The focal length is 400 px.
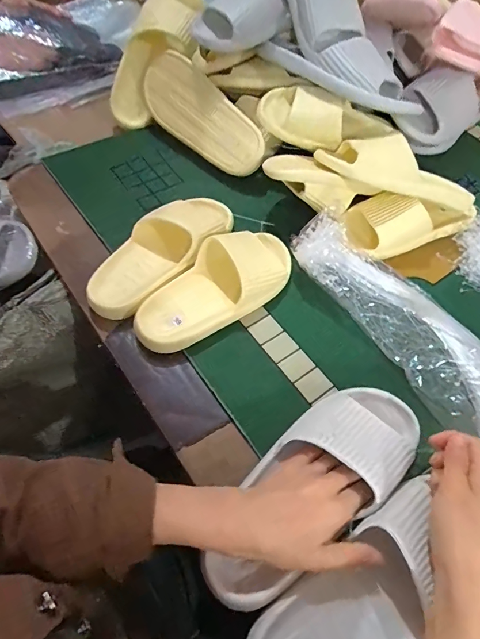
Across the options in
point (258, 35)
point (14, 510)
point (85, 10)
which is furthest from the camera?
point (85, 10)

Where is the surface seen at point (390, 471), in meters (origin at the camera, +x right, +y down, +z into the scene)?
(0.141, 0.142, 0.371)

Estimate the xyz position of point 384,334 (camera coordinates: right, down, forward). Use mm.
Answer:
(185, 19, 507)

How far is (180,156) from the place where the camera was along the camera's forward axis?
662 mm

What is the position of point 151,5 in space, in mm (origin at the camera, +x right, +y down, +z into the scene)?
(-169, -597, 754)

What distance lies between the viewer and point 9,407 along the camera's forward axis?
21.17 inches

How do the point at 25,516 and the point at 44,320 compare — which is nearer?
the point at 25,516

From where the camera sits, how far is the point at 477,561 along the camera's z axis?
29.4 centimetres

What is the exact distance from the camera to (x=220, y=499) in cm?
33.7

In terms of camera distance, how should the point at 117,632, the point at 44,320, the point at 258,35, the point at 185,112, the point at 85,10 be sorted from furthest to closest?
the point at 85,10
the point at 185,112
the point at 258,35
the point at 44,320
the point at 117,632

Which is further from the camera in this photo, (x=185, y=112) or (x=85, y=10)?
(x=85, y=10)

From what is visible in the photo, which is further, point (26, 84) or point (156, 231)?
point (26, 84)

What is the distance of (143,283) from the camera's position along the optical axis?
19.99 inches

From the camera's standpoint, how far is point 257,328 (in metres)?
0.512

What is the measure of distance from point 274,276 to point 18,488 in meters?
0.360

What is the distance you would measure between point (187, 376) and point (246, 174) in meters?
0.370

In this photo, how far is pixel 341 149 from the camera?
0.628 metres

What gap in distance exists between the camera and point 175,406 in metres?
0.449

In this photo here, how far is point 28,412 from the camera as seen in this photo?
0.558 m

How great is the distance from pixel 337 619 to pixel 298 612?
0.107ft

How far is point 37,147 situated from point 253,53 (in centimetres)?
41.1

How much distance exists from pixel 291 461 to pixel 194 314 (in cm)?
20.7

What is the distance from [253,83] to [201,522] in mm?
726
